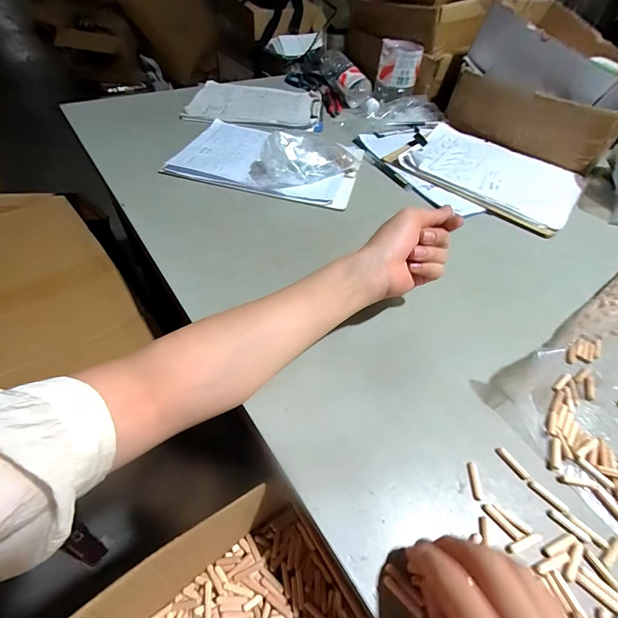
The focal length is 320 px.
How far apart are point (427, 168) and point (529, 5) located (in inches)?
16.56

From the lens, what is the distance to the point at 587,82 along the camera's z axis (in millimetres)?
554

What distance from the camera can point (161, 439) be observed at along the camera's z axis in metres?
0.271

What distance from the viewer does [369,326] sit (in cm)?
37.4

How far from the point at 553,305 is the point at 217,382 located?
42.2cm

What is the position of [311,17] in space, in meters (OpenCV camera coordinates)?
(0.008, -0.909, 1.014)

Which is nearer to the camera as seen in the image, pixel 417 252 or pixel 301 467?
pixel 301 467

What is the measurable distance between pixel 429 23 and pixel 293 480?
2.771 ft

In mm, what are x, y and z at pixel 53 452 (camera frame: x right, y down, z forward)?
(-150, 84, 190)

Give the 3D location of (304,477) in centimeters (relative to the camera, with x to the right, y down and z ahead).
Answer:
(-0.4, 14.0, 27.1)

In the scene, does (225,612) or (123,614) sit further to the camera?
(225,612)

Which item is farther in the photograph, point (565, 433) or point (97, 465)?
point (565, 433)

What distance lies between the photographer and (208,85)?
0.819m

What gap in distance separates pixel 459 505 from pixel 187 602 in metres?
0.277

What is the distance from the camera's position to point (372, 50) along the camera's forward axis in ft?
2.823

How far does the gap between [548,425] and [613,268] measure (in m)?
0.313

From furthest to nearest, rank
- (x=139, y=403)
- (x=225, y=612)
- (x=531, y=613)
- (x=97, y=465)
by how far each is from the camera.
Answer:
(x=225, y=612)
(x=139, y=403)
(x=97, y=465)
(x=531, y=613)

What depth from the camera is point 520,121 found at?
631 mm

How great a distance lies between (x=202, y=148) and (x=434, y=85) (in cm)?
54.4

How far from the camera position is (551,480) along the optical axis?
283 millimetres

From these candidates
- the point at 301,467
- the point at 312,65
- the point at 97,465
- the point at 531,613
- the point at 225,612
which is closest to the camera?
the point at 531,613

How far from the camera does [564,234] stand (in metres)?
0.514

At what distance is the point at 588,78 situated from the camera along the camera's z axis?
0.551 metres
